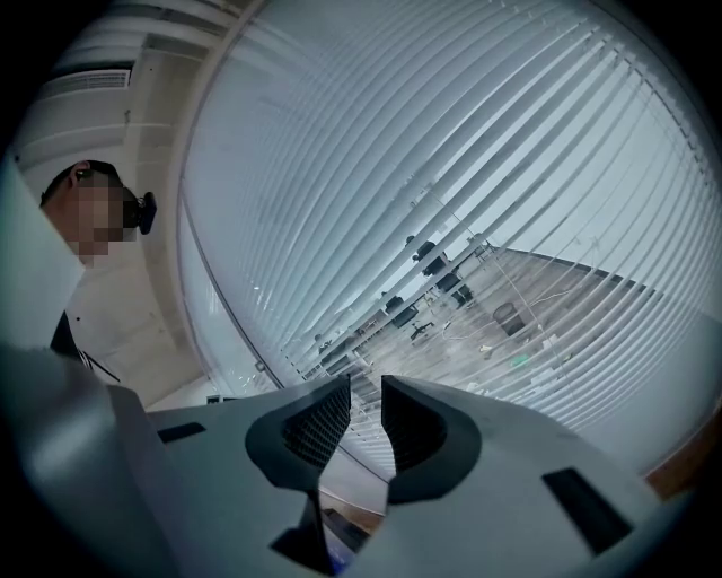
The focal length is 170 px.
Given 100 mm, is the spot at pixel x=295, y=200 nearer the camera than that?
no

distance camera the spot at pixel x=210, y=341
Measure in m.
0.801

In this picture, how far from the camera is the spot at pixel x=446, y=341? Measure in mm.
189

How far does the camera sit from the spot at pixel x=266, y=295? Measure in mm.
333

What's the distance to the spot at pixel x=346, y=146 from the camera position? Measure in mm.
180

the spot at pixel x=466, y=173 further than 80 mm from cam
yes

